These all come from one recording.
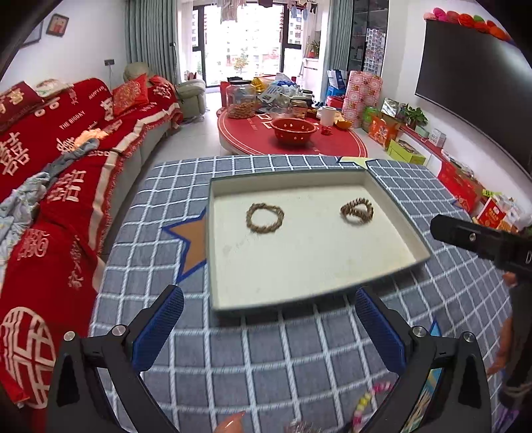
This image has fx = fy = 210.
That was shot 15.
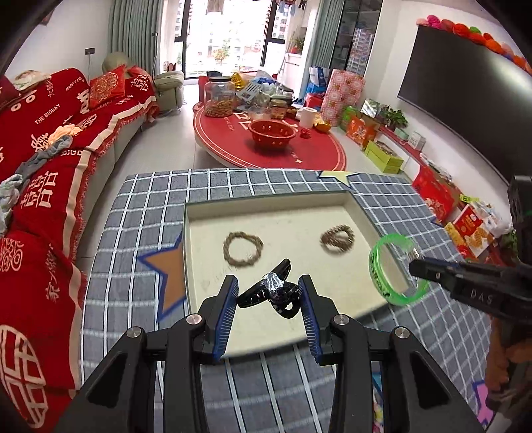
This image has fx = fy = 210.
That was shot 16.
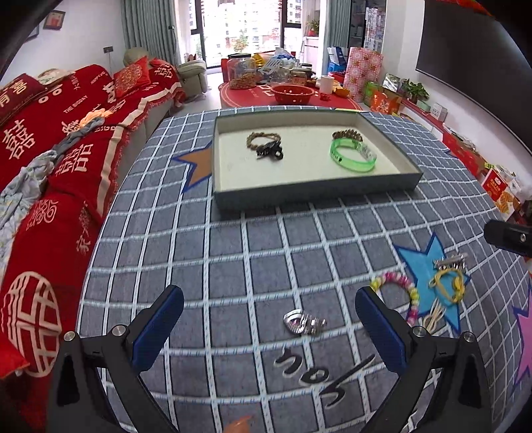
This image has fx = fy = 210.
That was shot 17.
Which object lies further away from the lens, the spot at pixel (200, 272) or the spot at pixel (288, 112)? the spot at pixel (288, 112)
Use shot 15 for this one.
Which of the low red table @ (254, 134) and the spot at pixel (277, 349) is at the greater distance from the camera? the low red table @ (254, 134)
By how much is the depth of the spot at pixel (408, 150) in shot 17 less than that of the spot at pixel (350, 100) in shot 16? 68.2 inches
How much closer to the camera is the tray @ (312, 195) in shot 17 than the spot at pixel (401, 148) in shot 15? 53.2 inches
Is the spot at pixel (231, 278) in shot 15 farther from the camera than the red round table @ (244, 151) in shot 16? nope
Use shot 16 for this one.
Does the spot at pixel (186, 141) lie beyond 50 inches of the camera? yep
